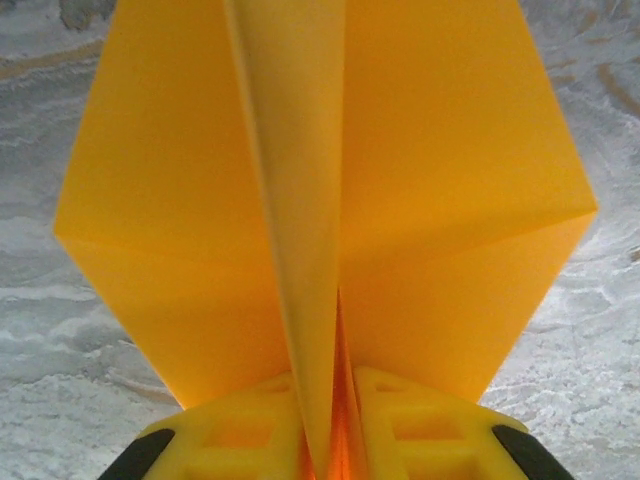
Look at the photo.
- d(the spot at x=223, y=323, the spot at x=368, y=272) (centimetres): 3.0
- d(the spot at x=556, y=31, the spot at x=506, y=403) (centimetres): 9.6
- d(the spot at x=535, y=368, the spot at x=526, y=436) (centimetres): 5.6
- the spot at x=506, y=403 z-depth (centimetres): 11.0
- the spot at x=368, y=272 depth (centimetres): 7.6
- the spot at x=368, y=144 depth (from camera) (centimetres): 7.5
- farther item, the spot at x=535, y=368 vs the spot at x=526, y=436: spot at x=535, y=368
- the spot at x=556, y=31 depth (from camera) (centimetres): 8.7
